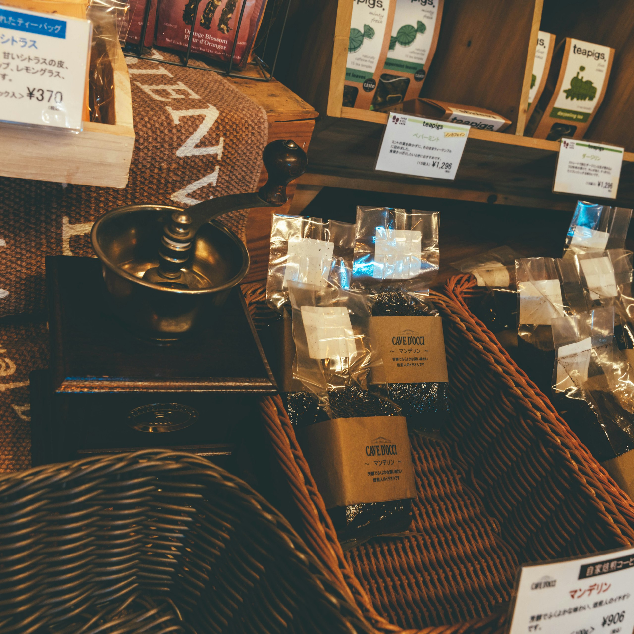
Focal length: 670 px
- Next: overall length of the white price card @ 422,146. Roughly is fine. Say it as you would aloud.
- eight centimetres
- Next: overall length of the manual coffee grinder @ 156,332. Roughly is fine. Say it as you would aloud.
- twenty-five centimetres
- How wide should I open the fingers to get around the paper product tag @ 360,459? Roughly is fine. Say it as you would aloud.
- nine centimetres
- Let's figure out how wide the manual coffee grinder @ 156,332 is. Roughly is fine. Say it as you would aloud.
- seventeen centimetres
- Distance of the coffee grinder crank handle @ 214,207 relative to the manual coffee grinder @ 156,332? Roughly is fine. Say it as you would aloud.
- nine centimetres
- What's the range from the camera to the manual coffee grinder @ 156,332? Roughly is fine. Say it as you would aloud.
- forty-four centimetres
